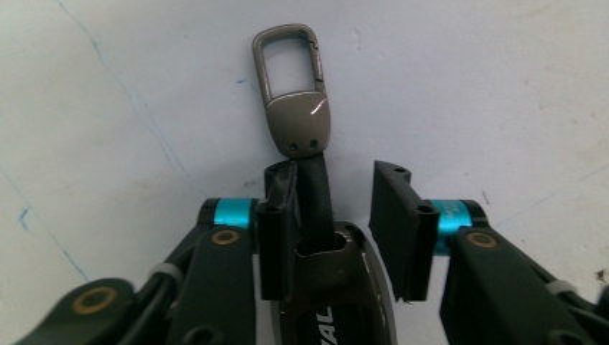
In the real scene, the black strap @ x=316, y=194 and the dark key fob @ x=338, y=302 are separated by 3.1 centimetres, point to point.
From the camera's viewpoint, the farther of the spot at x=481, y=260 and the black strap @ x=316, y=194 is the black strap @ x=316, y=194.
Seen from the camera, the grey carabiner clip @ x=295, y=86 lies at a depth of 10.7 centimetres.
